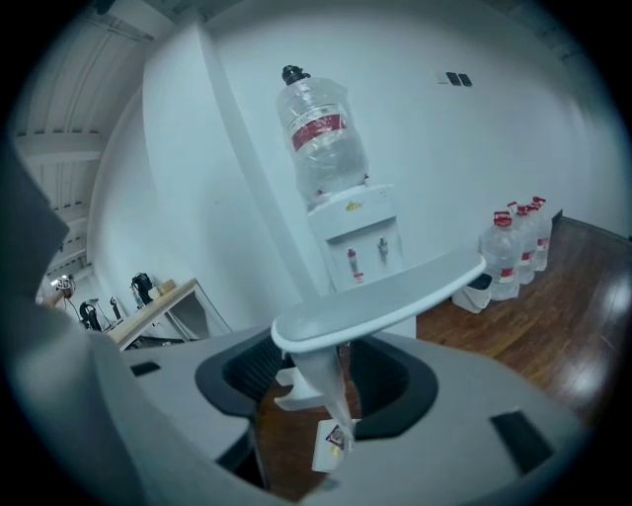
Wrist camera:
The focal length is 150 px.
Tell me if pixel x=267, y=258 is beyond 270 mm from the camera.
Answer:
Yep.
Tell me how far it is between pixel x=353, y=257 and pixel x=414, y=239. I need it in mm. Number only.
Answer:
501
Looking at this photo, what's the depth of pixel x=360, y=171 (mm)? Number only.
Answer:
479
